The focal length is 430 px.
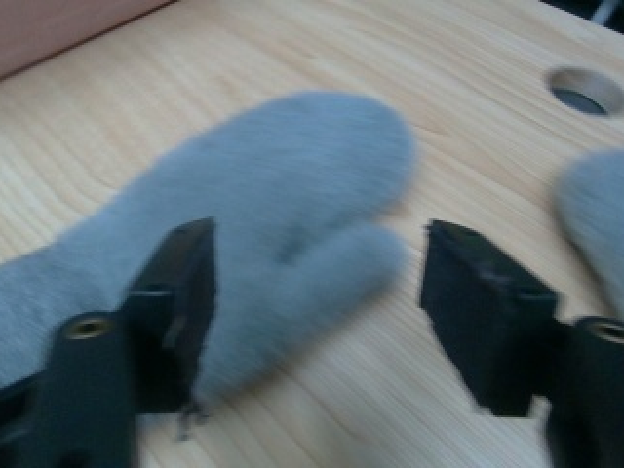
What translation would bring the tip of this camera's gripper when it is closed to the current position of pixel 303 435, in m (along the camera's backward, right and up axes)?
(-0.036, -0.003, -0.064)

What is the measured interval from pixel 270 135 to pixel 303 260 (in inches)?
2.47

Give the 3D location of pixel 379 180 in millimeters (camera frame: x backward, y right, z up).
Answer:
(-190, 29, 24)

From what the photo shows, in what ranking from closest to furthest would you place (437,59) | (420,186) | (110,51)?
(420,186), (110,51), (437,59)

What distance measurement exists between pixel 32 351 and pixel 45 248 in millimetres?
52

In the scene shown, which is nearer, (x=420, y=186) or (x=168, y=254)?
(x=168, y=254)

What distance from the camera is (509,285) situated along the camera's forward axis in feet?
0.23

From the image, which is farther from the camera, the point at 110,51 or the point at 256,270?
the point at 110,51

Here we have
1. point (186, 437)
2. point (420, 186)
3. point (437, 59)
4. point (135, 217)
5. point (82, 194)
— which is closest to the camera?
point (186, 437)

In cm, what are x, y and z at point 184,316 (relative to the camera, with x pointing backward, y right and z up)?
(-7.2, -2.2, -1.4)

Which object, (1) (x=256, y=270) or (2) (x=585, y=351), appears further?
(1) (x=256, y=270)

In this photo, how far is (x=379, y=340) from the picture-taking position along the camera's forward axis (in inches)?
6.76

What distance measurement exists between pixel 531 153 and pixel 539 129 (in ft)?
0.07

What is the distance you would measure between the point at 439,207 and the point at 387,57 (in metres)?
0.12

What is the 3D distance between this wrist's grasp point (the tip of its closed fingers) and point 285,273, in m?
0.05

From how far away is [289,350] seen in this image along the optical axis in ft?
0.54

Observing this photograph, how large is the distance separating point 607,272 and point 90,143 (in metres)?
0.25

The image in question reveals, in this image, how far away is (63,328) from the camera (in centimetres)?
6.5

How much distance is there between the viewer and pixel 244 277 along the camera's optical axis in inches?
6.25

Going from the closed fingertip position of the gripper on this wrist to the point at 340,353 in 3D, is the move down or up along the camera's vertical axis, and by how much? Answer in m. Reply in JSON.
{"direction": "down", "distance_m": 0.040}

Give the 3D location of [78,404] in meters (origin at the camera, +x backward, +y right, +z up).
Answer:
(-0.051, -0.029, -0.021)

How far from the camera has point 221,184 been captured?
0.18 m

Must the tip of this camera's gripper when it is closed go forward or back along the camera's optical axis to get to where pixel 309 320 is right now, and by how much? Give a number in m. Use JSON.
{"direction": "forward", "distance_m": 0.045}

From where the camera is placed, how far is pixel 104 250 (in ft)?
0.56

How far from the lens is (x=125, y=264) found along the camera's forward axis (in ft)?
0.54

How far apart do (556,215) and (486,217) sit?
0.04 m

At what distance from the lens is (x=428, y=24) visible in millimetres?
311
